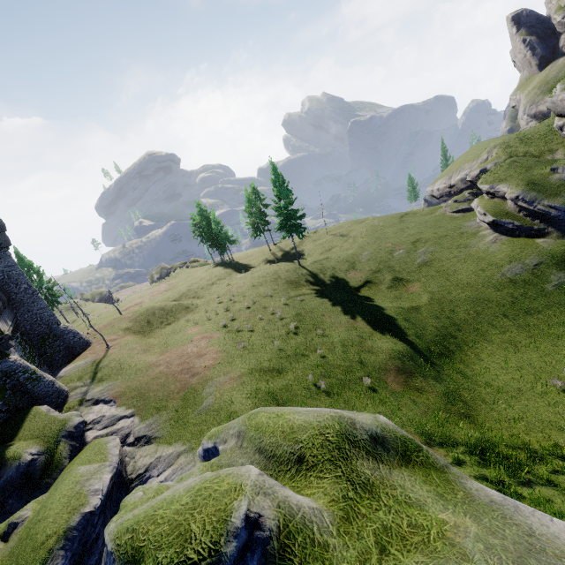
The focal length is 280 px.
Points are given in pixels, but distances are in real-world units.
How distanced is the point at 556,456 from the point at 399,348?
10.5 m

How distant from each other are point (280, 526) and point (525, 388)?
2376 cm

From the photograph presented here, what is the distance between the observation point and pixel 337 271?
1512 inches

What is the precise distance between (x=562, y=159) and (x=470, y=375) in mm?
28231

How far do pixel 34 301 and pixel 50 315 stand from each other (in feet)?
6.68

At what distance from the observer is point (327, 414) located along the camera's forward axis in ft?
11.5

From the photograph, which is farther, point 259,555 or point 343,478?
point 343,478

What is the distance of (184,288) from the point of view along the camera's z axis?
150 ft

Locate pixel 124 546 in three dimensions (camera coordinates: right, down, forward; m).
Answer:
(-1.39, 2.31, 2.48)

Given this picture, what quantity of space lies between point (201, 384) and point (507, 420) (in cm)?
1963

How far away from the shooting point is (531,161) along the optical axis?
32.4m

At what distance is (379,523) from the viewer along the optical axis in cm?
229

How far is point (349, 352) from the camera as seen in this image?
23203 mm

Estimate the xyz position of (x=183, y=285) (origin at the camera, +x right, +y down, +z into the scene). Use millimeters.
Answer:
(-17106, 532, 48656)

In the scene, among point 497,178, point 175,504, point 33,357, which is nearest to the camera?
point 175,504

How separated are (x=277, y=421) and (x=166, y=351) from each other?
25573 millimetres

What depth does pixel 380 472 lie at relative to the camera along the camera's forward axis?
9.45 feet

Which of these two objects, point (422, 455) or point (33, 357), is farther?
point (33, 357)

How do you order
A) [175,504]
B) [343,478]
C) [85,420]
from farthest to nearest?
[85,420]
[343,478]
[175,504]

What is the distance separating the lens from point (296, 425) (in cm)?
356

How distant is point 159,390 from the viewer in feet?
69.6

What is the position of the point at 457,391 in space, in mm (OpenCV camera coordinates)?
(12338, 7677, 19891)
